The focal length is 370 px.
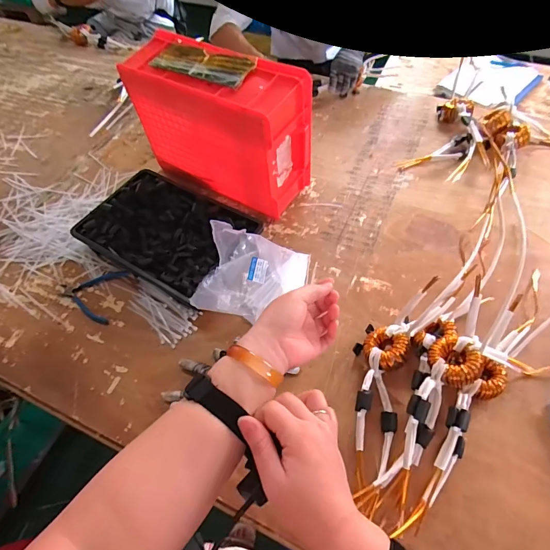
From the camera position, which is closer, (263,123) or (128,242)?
(263,123)

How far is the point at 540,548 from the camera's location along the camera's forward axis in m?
0.518

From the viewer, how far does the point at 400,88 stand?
1267mm

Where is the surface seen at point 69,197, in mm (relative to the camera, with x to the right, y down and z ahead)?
(-534, -202, 958)

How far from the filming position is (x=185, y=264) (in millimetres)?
800

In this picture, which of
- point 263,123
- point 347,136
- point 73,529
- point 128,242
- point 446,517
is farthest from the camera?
point 347,136

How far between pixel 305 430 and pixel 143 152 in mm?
980

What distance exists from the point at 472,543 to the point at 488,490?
0.081m

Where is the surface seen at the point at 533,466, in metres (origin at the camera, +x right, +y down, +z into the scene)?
(0.408, 0.302, 0.582)

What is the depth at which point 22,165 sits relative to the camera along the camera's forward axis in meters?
1.066

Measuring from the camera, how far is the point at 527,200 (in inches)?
34.89

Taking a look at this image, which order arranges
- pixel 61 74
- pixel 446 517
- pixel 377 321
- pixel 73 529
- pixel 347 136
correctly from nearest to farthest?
1. pixel 73 529
2. pixel 446 517
3. pixel 377 321
4. pixel 347 136
5. pixel 61 74

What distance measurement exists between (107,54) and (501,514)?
1.729 m

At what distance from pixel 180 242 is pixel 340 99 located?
712mm

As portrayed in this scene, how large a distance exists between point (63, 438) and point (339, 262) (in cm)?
114.0

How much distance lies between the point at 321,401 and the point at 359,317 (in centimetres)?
41.4

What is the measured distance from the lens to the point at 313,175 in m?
0.970

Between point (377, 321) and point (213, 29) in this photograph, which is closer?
point (377, 321)

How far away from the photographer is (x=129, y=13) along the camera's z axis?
1518 millimetres

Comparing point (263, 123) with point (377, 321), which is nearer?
point (263, 123)

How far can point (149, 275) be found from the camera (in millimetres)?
770

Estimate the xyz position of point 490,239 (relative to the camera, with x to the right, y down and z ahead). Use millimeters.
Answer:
(450, -74, 768)

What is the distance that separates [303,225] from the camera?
0.879 meters
